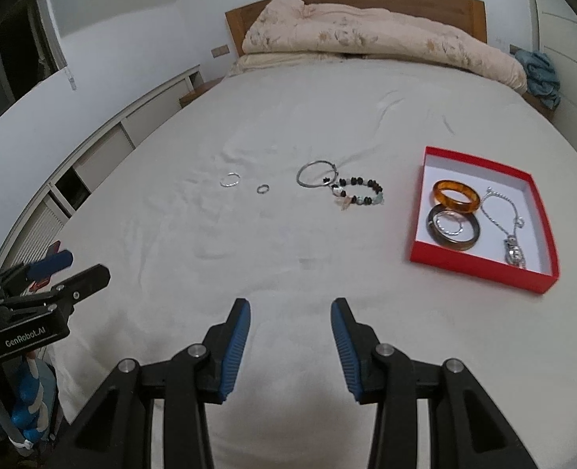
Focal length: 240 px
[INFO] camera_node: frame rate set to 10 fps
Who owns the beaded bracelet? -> Can't tell from the photo.
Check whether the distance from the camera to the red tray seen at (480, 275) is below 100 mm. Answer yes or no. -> no
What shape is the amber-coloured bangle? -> It is a round ring.
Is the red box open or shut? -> Open.
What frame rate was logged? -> The logged frame rate was 10 fps.
